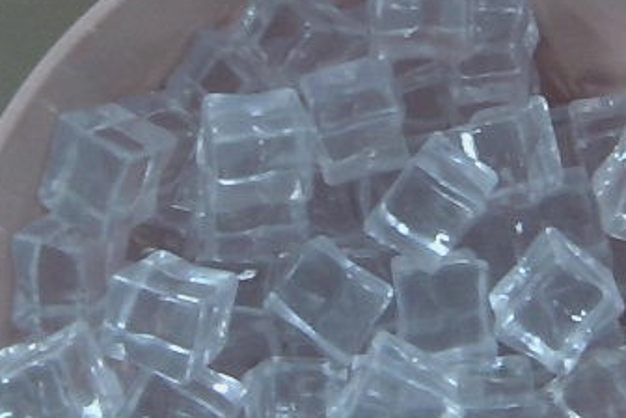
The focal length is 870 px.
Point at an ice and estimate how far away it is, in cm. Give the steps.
Location: (556, 301)
Endpoints: (515, 347), (593, 259)
Size in the image = √((593 - 515)² + (347 - 259)²) = 118 px
Physical size ≈ 2.9 cm
Distance from the camera = focal length × physical size / size in the image = 870 × 2.9 / 118 = 21.4 cm
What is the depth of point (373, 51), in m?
0.207
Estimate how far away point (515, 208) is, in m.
0.211
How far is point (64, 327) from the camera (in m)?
0.198
